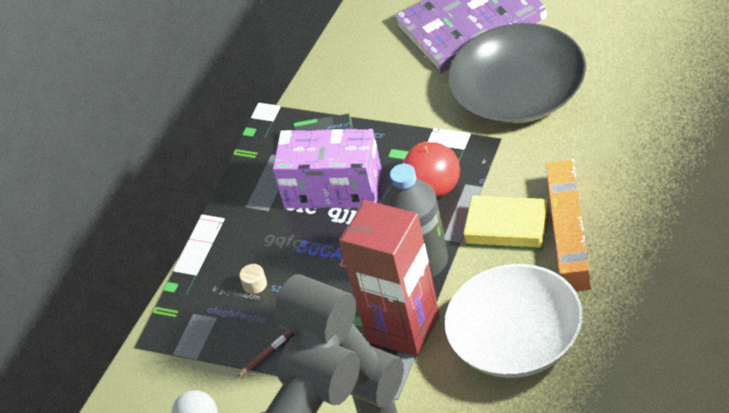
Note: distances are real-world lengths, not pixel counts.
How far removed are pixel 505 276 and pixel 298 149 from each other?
0.343 meters

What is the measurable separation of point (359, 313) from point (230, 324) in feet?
0.644

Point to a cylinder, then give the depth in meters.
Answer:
[253,279], 2.471 meters

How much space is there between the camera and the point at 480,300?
239.4 centimetres

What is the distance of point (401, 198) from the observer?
236.2 cm

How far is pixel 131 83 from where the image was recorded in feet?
9.614

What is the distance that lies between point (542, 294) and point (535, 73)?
0.409 metres

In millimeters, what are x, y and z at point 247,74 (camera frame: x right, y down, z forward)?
(-203, -228, 3268)

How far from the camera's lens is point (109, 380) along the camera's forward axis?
7.987 ft

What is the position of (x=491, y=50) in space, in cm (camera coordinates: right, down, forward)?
(18.0, -22.2, 269.0)

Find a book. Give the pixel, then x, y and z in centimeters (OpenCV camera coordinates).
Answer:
(460, 23), at (13.8, -26.3, 272.9)

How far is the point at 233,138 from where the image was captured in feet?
10.746

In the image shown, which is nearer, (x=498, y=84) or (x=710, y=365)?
(x=710, y=365)

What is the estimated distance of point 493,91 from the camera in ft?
8.713

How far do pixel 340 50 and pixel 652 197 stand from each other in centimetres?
54.4

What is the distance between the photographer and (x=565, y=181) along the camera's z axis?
8.116 ft

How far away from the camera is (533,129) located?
2601 millimetres

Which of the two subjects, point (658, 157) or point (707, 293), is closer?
point (707, 293)

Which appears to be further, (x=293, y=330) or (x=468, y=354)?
(x=468, y=354)
